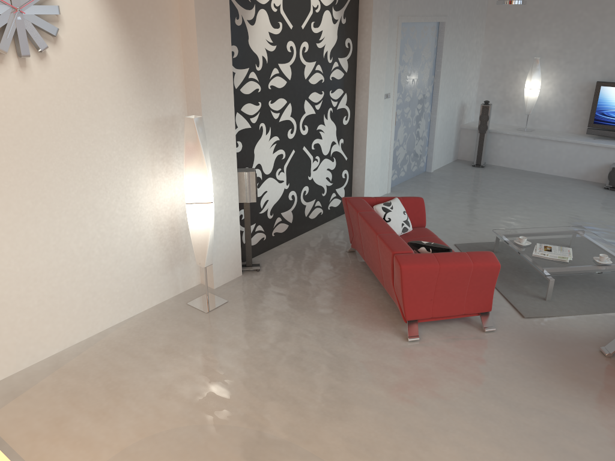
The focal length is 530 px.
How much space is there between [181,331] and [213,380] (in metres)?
0.79

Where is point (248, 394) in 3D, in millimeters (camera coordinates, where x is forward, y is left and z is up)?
(3896, 428, -1197)

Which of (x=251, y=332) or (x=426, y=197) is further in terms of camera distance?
(x=426, y=197)

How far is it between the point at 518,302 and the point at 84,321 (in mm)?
3962

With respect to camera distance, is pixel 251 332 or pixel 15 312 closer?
pixel 15 312

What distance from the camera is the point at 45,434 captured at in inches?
138

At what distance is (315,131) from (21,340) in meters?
3.86

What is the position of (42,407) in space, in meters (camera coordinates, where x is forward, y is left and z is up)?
(3.75, 1.87, -1.25)

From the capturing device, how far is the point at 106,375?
409cm

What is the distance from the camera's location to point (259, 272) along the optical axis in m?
5.73

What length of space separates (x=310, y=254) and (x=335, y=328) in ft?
5.17

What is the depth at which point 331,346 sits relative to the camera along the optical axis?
446 centimetres

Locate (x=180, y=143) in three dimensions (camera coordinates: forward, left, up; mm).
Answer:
(4852, 1157, 796)

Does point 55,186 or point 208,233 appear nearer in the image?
point 55,186

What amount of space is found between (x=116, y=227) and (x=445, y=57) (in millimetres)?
6438

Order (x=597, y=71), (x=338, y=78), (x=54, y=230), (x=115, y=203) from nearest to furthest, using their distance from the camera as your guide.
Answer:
(x=54, y=230), (x=115, y=203), (x=338, y=78), (x=597, y=71)

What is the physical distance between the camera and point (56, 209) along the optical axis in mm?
4065

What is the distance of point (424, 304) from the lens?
4551mm

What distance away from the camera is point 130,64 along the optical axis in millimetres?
4265

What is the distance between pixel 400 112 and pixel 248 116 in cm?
348

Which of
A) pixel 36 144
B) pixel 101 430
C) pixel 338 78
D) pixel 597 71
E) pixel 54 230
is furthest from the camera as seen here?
pixel 597 71

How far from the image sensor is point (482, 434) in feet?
11.6

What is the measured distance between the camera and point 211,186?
4.59m
